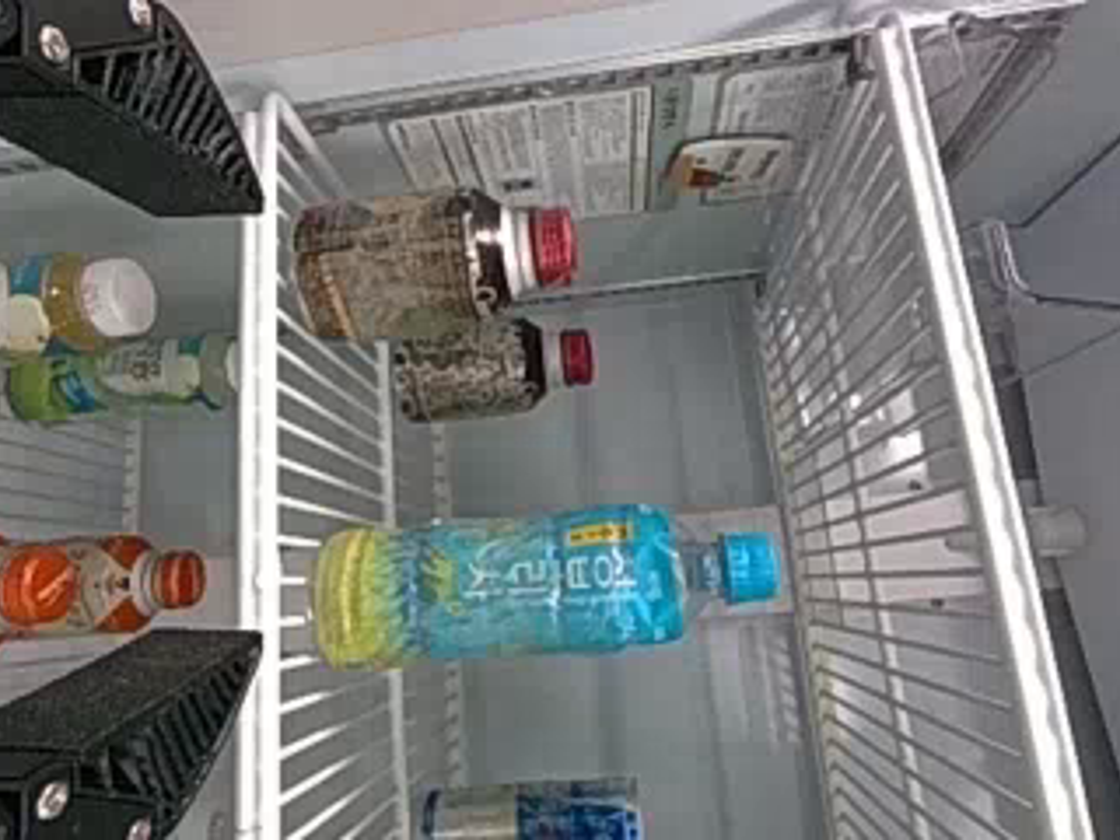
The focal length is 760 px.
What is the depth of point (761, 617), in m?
0.601
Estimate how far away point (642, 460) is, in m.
0.638
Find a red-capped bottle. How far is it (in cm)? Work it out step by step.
Pixel: (474, 376)
Edge pixels: (396, 385), (589, 353)
Apparent size = √((589 - 396)² + (385 - 353)²) = 196 px
Actual size ≈ 12.6 cm
Distance from the camera = focal length × actual size / apparent size = 760 × 12.6 / 196 = 48.9 cm
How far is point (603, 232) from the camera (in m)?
0.537
